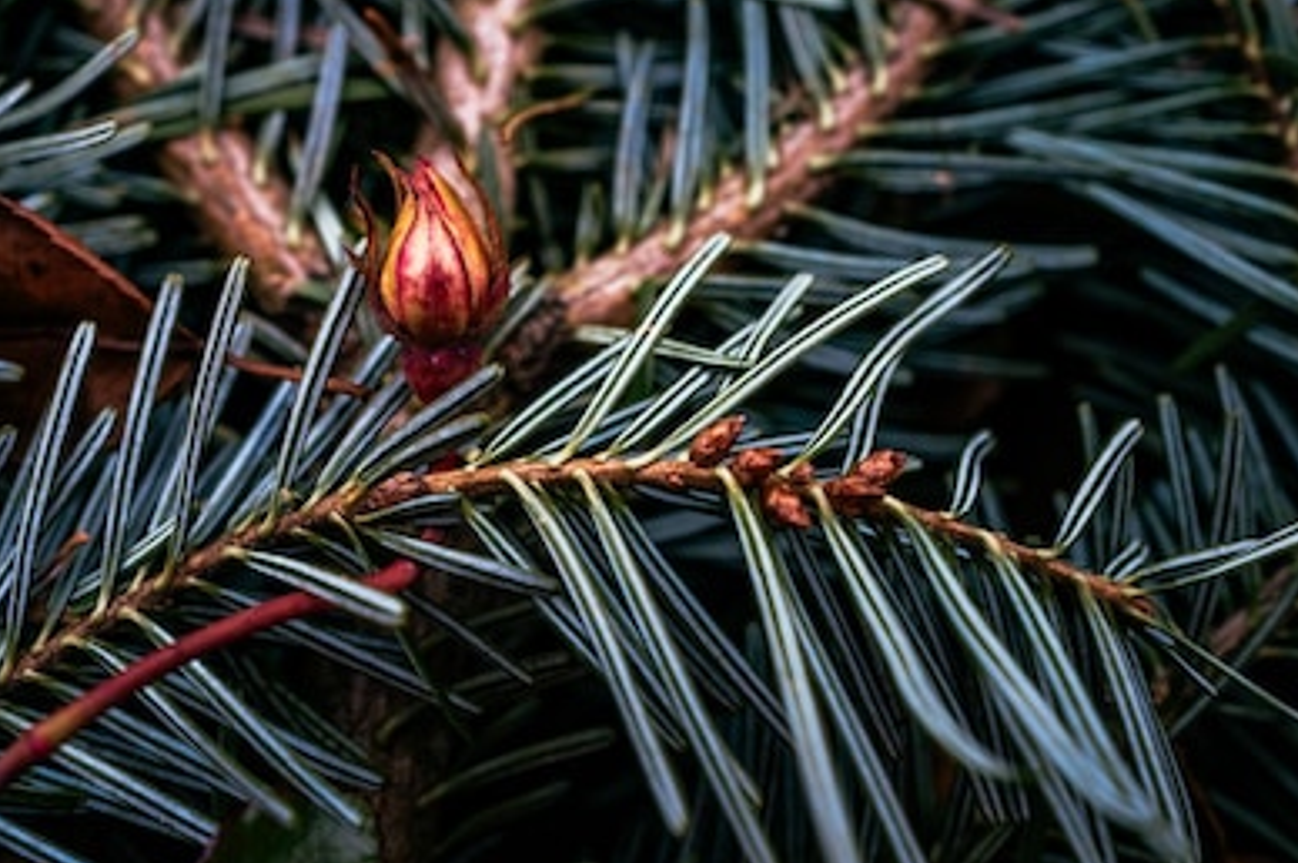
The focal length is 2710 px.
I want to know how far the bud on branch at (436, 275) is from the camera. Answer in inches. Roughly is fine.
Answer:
9 inches
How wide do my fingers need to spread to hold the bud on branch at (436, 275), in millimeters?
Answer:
12 millimeters
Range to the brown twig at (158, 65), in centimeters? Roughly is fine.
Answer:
30 centimeters
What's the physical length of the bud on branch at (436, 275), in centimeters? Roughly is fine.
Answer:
2 centimeters
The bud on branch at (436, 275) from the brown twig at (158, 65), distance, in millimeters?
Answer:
74 millimeters
